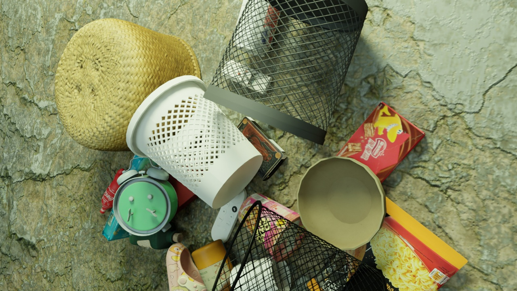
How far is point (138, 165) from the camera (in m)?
0.852
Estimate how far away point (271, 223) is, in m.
0.644
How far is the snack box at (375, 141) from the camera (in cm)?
63.0
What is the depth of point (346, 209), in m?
0.594
